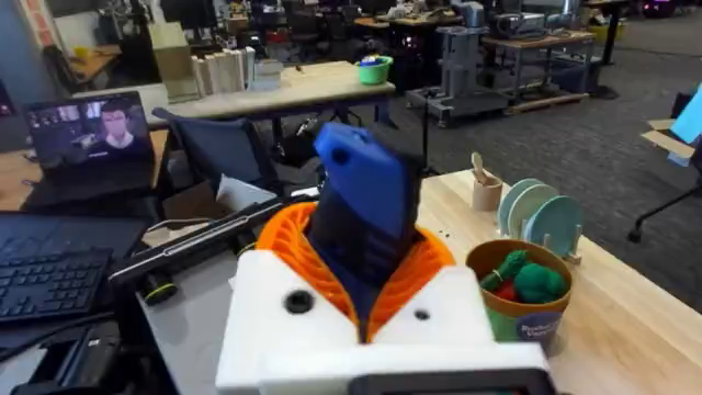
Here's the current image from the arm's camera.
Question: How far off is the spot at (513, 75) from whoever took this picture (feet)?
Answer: about 15.8 feet

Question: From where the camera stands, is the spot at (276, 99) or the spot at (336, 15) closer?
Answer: the spot at (276, 99)

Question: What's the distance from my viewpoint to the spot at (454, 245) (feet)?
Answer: about 2.5 feet

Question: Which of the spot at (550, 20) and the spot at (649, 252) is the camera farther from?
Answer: the spot at (550, 20)

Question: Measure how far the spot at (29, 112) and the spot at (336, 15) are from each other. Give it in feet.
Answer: about 15.7 feet

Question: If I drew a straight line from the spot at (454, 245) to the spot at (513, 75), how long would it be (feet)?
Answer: about 15.2 feet

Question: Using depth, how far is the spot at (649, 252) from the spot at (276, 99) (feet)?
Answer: about 7.0 feet

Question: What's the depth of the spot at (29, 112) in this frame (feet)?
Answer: about 4.2 feet

